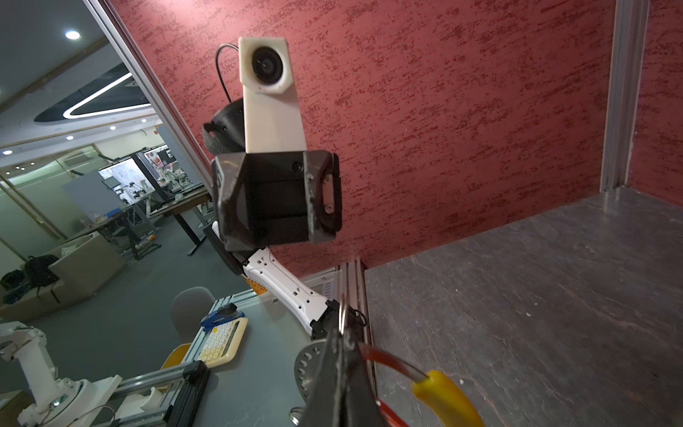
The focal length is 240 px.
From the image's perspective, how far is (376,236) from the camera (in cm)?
75.4

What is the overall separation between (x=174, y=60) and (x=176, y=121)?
0.425ft

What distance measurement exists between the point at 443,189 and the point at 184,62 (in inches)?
28.54

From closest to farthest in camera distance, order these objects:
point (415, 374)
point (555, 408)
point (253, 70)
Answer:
point (415, 374) < point (253, 70) < point (555, 408)

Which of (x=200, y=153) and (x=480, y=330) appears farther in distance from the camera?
(x=200, y=153)

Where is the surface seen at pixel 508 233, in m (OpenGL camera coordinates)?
(0.454, -0.066, -0.638)

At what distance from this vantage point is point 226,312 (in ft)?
2.479

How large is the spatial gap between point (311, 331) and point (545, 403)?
373mm

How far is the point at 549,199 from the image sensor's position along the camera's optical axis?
2.265 feet

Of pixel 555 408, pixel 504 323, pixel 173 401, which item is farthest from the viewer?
pixel 173 401

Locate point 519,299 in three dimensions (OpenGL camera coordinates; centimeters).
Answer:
(37.3, -17.6, -49.2)

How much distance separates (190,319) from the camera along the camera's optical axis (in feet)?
3.364

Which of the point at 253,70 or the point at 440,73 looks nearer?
the point at 253,70

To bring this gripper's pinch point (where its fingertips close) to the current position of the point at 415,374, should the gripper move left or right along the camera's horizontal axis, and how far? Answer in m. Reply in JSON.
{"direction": "right", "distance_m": 0.034}

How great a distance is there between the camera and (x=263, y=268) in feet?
1.648

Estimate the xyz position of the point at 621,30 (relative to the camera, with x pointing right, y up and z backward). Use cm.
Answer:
(60.4, 35.1, -50.8)

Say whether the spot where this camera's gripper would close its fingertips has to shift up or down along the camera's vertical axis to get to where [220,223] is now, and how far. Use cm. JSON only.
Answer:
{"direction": "up", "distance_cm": 4.3}

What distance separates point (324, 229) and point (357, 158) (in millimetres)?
513

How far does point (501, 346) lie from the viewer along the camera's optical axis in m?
0.438

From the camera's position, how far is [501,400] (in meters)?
0.378

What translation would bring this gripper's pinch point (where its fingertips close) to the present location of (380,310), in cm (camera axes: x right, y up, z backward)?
(10.8, -19.0, -50.7)

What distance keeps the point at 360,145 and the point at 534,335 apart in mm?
513

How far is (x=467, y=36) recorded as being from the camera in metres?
0.529

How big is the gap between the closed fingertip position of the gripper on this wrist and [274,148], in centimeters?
13.4

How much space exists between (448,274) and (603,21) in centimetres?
61.4

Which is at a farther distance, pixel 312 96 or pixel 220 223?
pixel 312 96

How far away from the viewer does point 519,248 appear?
1.933 ft
